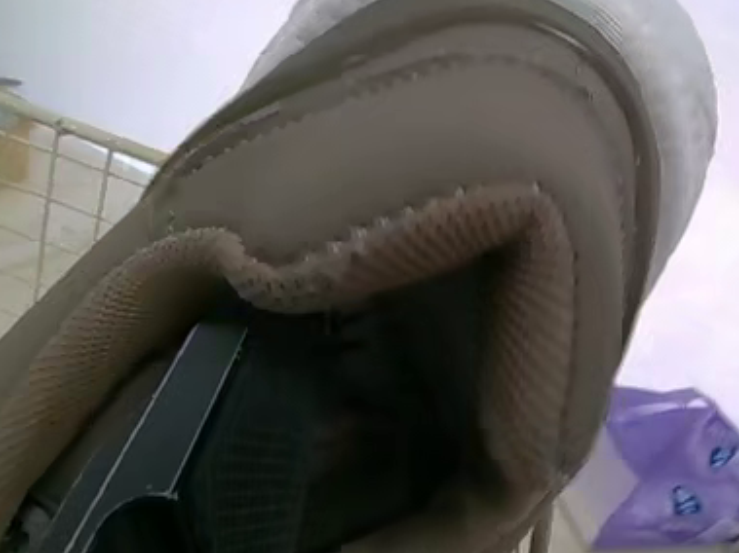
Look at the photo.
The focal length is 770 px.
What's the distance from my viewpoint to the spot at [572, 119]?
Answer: It's roughly 3.5 in from the lens.
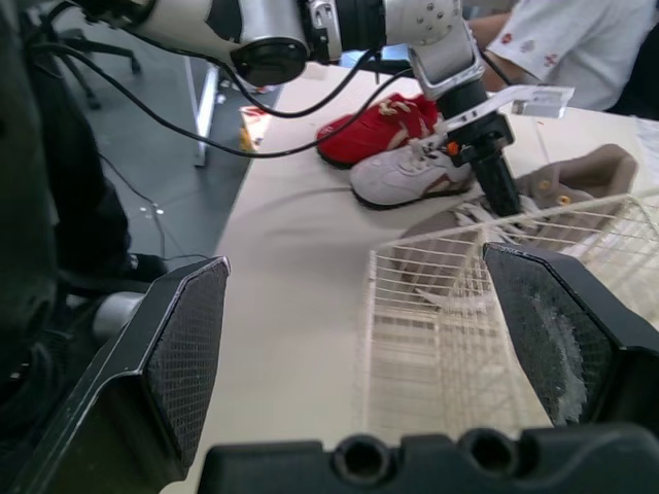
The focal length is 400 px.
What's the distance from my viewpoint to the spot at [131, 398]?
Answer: It's roughly 2.4 in from the lens.
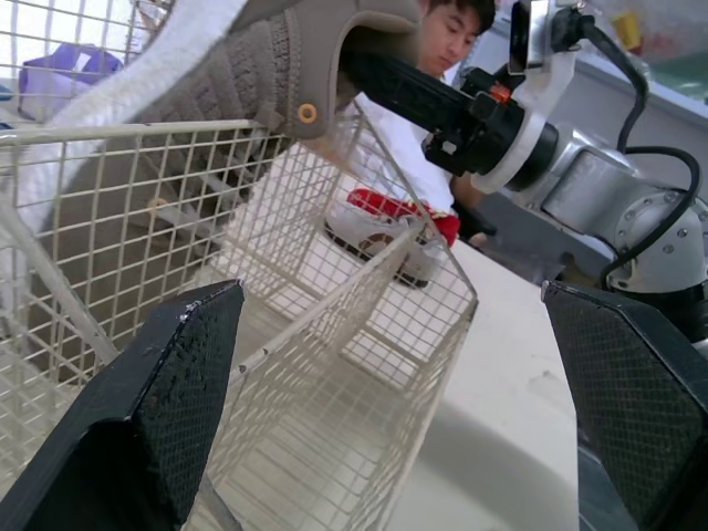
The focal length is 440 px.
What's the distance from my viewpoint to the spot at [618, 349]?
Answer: It's roughly 2.8 in from the lens.
